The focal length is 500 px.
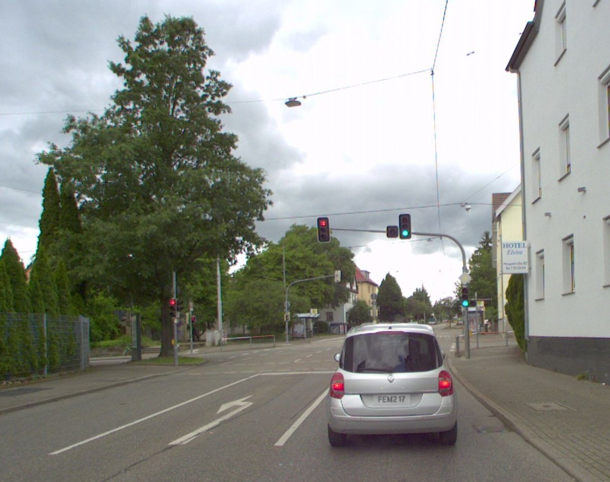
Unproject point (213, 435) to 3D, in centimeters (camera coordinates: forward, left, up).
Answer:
(702, 126, -272)

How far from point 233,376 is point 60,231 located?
1182 cm

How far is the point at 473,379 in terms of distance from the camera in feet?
38.5

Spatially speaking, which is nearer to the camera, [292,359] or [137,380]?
[137,380]

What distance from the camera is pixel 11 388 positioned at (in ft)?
49.8

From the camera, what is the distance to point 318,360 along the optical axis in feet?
73.9

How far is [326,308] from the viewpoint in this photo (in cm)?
7876

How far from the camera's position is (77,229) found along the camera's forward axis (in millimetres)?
27501

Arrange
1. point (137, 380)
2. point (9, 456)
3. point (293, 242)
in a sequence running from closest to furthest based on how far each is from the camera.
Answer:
point (9, 456), point (137, 380), point (293, 242)

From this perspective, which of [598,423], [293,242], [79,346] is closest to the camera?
[598,423]

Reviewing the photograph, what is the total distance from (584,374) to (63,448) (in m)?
10.3

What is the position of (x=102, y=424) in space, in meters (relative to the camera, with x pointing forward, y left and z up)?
(8.97, 3.45, -3.17)

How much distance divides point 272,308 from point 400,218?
1190 inches

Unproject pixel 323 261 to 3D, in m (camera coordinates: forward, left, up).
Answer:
(65.09, -2.71, -2.66)

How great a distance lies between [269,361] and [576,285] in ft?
52.6

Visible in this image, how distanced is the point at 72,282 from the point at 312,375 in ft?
41.2

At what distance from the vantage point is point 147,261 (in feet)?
85.0

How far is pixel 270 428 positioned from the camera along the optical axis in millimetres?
7346

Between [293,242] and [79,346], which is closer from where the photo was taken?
[79,346]

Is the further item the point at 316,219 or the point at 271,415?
the point at 316,219

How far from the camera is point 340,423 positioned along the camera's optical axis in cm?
569

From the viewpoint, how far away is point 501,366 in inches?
595

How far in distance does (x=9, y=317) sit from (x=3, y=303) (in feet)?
1.63
